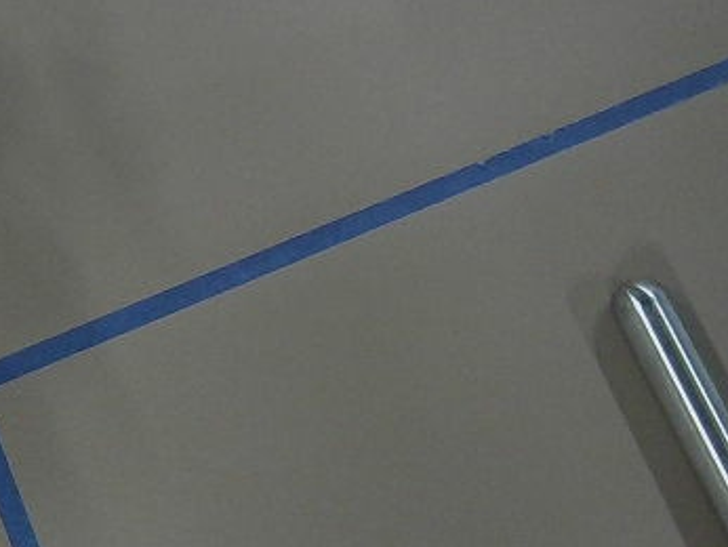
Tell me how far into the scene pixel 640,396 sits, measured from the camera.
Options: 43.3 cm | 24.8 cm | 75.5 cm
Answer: 43.3 cm
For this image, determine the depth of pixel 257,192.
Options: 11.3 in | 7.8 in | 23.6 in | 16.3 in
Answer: 16.3 in
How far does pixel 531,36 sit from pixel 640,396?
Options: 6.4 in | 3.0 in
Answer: 6.4 in
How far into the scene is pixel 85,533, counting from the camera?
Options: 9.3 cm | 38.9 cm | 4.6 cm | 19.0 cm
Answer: 38.9 cm
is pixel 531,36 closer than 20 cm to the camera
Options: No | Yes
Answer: No
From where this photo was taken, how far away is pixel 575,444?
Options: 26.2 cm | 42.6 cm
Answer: 42.6 cm
